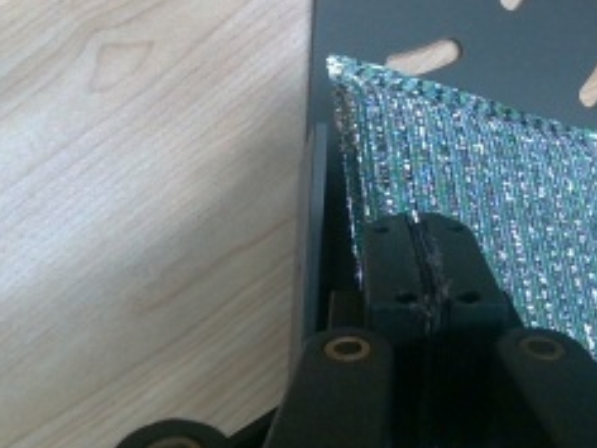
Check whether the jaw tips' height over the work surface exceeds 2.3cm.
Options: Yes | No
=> Yes
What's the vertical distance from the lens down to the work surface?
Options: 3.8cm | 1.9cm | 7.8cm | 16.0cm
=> 16.0cm
